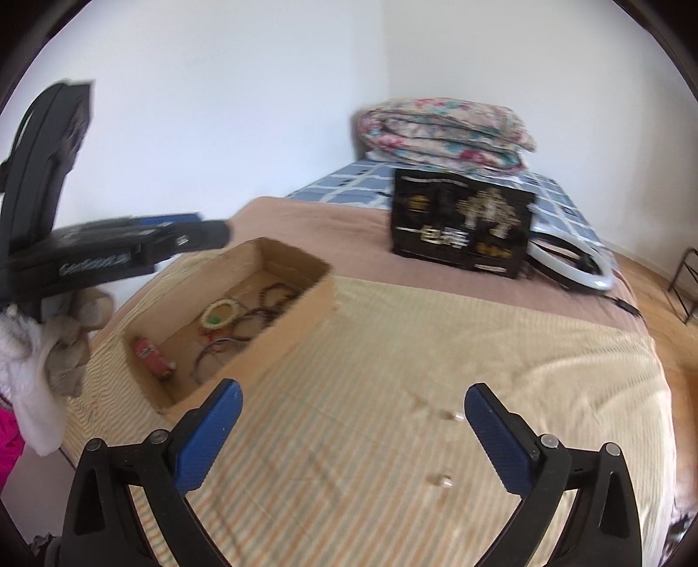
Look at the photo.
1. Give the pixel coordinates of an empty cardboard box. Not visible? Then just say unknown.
unknown
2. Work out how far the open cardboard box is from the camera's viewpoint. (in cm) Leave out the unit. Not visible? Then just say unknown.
27.2
